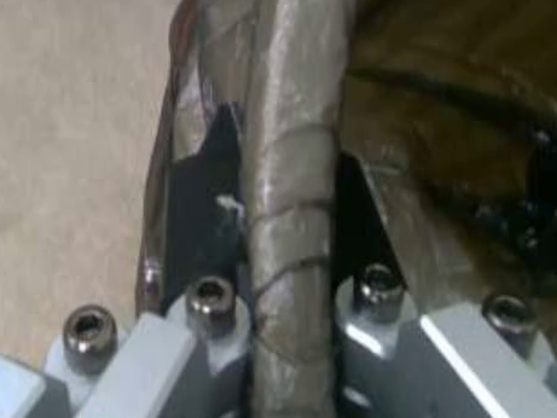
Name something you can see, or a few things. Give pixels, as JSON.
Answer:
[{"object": "bin", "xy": [300, 77]}]

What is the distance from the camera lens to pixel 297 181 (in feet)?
0.344

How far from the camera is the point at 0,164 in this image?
47.7cm

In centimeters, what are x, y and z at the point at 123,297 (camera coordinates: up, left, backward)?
(-5.0, 11.6, -43.5)

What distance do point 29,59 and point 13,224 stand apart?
0.138m

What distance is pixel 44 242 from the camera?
1.470 feet

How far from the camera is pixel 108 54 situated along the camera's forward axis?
0.532m

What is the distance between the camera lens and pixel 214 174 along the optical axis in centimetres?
12.5

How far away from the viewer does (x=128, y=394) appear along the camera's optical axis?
7.9 centimetres

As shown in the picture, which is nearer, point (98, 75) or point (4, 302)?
point (4, 302)

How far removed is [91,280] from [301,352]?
0.368 m

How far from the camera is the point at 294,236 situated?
10.3cm

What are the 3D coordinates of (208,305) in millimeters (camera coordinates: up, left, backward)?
(-12, 12, -99)

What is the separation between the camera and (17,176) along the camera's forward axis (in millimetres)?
472

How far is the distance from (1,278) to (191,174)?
0.364 metres

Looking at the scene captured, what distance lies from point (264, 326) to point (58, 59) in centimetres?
48.7
